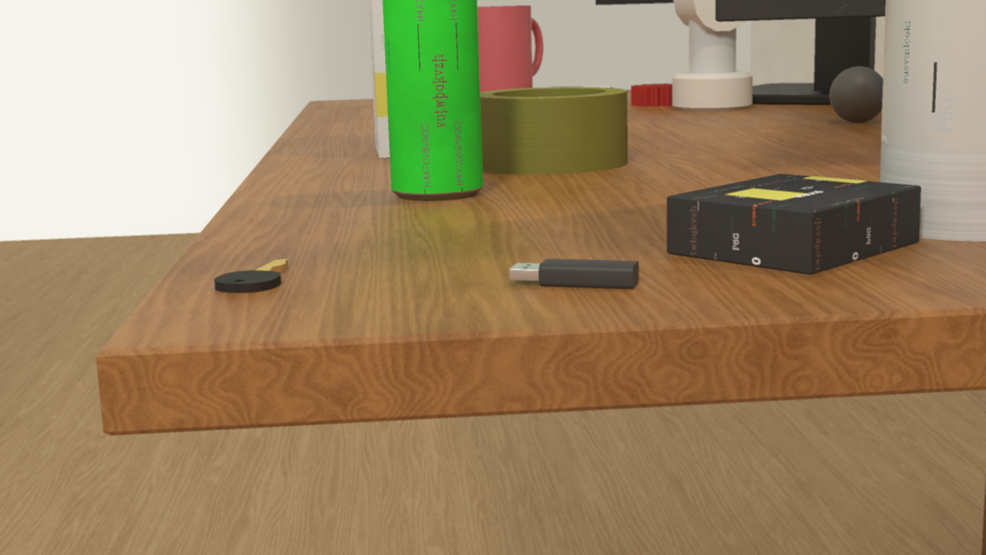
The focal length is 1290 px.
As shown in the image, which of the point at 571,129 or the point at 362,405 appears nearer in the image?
the point at 362,405

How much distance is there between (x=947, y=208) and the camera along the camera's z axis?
56.6cm

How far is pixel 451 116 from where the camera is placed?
71.4 centimetres

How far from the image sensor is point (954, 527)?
2.254 m

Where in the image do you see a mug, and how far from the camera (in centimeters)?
[508, 47], 142.4 centimeters

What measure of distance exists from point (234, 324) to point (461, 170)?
28.7 cm

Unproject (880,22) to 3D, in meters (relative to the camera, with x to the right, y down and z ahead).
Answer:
(1.684, -1.108, 5.617)

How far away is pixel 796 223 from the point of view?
0.507 metres

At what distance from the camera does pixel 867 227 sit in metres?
0.532

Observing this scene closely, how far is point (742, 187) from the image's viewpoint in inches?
22.36

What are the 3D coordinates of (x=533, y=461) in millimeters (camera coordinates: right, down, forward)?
(83, 376, 2639)

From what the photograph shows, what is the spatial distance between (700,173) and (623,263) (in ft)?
1.061

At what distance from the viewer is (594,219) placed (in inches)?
25.59

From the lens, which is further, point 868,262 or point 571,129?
point 571,129

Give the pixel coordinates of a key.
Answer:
[252,279]

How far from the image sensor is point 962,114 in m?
0.556

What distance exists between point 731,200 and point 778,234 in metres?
0.028

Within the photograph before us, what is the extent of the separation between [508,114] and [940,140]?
0.322m

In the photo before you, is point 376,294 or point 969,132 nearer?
point 376,294
